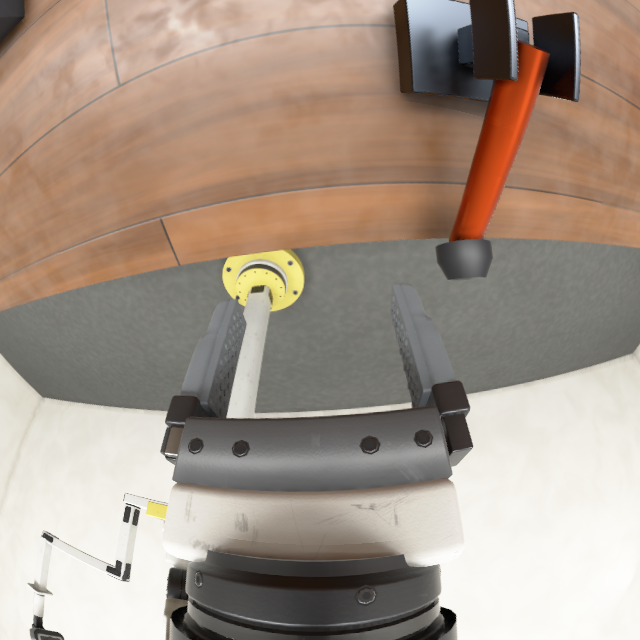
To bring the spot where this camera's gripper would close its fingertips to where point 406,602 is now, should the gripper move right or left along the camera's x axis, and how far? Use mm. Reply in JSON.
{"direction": "right", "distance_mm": 18}

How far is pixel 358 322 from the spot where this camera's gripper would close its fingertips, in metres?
1.34

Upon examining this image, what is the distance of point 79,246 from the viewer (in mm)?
250

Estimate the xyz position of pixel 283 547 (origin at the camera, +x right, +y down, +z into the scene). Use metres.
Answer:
(-0.007, 0.047, 0.046)

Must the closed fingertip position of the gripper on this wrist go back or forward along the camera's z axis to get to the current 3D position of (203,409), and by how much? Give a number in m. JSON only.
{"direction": "back", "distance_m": 0.041}

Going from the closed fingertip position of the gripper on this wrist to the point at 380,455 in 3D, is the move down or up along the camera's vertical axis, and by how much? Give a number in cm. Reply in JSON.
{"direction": "down", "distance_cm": 3.8}

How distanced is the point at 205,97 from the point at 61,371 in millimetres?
2944

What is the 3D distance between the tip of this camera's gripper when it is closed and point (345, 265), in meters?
1.12

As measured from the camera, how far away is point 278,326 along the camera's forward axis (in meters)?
1.47

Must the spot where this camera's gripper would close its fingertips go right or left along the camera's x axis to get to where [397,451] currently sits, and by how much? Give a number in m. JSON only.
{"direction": "right", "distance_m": 0.020}

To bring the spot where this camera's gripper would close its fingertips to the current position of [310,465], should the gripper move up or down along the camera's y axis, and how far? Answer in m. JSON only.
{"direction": "down", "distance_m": 0.040}

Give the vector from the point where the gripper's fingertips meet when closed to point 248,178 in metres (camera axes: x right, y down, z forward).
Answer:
(-0.059, -0.115, 0.091)

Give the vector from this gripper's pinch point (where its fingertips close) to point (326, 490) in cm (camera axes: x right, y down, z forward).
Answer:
(0.4, 4.4, -7.5)

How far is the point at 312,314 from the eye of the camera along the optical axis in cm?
141.6

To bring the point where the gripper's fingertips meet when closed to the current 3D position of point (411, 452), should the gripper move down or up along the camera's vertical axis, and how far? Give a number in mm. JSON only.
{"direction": "down", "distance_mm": 38}

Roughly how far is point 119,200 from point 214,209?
10.7 cm

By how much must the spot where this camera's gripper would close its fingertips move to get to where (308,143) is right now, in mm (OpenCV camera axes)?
(-7, -136, 72)

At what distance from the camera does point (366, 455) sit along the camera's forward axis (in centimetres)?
6.0

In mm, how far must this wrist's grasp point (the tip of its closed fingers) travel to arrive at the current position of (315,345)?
1453

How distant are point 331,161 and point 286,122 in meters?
0.05
